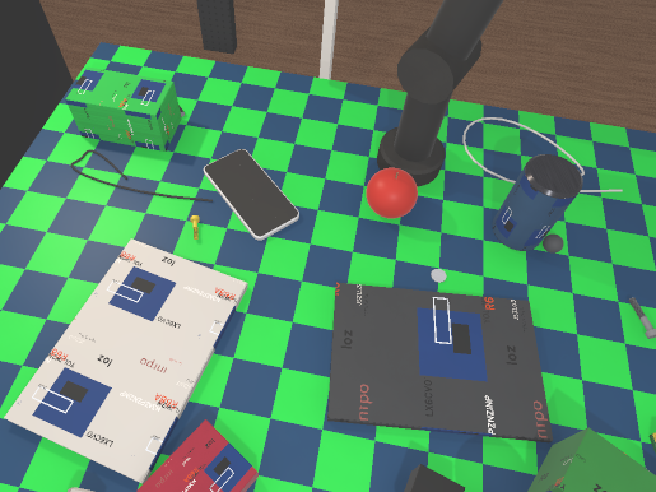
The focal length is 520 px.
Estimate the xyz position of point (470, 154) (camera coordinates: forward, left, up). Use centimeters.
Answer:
(77.2, -21.1, 13.6)

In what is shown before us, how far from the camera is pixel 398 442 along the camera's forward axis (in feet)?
1.807

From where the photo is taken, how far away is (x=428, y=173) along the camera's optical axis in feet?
2.340

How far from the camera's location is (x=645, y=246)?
71.0 centimetres

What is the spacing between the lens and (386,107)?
81.9cm

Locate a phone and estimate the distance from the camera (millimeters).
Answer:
(251, 194), 698 millimeters

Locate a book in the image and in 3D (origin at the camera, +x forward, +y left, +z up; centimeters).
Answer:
(436, 363), at (58.9, -12.1, -13.1)

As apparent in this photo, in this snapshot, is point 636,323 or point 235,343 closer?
point 235,343

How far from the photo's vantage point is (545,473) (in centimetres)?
52.1

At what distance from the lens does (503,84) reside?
2254 mm

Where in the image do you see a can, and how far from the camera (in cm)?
[536, 202], 60.6 cm

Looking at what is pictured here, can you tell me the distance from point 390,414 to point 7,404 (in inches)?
15.90

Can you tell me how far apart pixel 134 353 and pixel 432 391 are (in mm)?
329

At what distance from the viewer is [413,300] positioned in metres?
0.629

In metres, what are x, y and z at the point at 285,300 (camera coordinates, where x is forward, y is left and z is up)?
(0.627, 0.051, -0.065)

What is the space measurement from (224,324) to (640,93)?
2367 mm

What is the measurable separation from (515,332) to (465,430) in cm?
13.5

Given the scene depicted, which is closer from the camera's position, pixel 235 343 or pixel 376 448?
pixel 376 448

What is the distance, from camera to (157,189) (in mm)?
701
